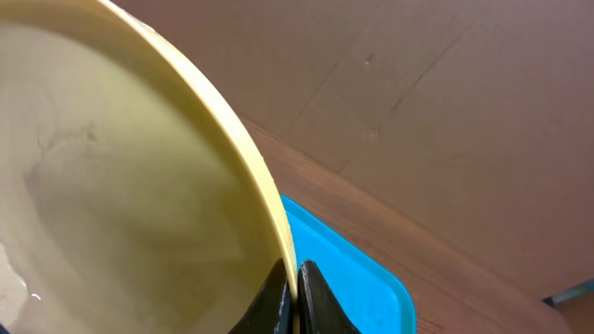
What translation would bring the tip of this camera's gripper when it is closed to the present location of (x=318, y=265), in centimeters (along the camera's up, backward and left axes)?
(-11.4, -35.2, -3.6)

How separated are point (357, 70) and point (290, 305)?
1.789 feet

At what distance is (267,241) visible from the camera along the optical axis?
3.99 inches

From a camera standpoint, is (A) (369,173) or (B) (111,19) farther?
(A) (369,173)

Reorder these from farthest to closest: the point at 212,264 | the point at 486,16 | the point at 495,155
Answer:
the point at 495,155 → the point at 486,16 → the point at 212,264

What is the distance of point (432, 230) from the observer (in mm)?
725

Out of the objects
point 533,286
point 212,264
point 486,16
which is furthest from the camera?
point 533,286

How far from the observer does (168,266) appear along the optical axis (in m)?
0.12

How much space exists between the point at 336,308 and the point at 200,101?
2.68 inches

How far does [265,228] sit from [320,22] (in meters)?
0.51

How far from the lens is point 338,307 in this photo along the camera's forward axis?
0.06m

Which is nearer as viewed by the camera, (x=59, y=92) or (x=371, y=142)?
(x=59, y=92)

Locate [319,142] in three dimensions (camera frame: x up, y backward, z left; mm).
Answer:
(50, -649, -54)

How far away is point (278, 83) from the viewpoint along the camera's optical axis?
59.5 cm

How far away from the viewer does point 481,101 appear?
55.4cm

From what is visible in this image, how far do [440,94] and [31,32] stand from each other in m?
0.59

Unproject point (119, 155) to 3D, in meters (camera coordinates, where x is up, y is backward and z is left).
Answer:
(0.004, -0.111, 0.065)

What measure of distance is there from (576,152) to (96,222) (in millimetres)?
776

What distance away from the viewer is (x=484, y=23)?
49.1cm

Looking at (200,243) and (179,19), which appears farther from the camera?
(179,19)

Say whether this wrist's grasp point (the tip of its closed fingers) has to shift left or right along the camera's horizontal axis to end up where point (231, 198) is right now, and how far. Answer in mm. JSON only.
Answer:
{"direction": "left", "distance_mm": 21}

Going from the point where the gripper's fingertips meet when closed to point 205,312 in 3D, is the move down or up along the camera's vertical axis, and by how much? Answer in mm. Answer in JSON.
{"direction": "down", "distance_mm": 23}

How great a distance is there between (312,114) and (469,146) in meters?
0.32

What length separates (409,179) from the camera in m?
0.66

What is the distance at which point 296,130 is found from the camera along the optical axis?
64.2 centimetres

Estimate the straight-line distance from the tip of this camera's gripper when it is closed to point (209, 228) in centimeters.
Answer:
3.5

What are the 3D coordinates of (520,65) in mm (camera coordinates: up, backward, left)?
(174, -515, -390)
